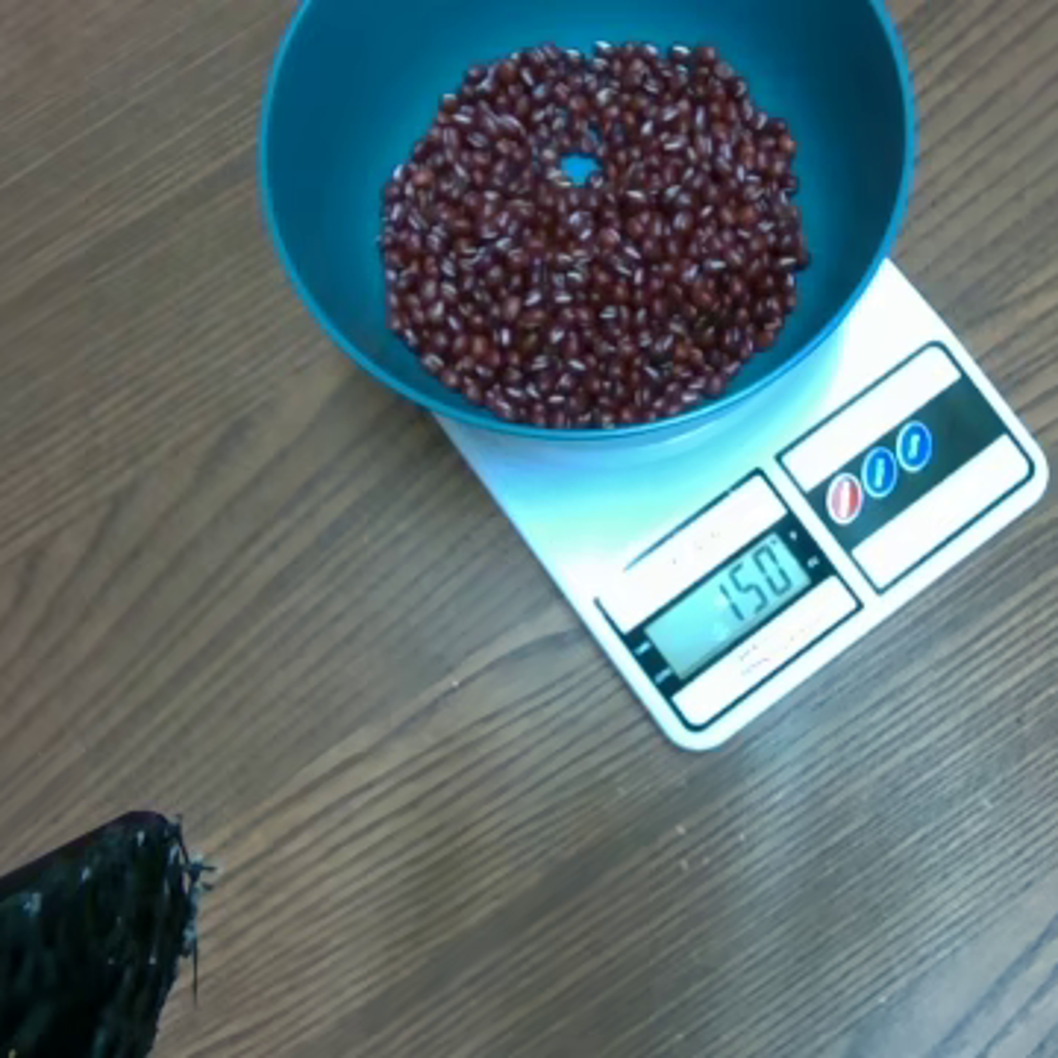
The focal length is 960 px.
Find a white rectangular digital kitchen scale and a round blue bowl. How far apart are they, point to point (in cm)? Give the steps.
White rectangular digital kitchen scale: at (739, 539), depth: about 30.3 cm
Round blue bowl: at (371, 57), depth: about 27.2 cm
Offset across the image: about 17.6 cm
Depth offset = 30.3 - 27.2 = 3.1 cm
Distance = sqrt(offset across the image^2 + depth offset^2) = sqrt(17.6^2 + 3.1^2) = 17.9 cm
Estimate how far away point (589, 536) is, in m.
0.30
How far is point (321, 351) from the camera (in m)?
0.34
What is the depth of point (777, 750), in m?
0.31
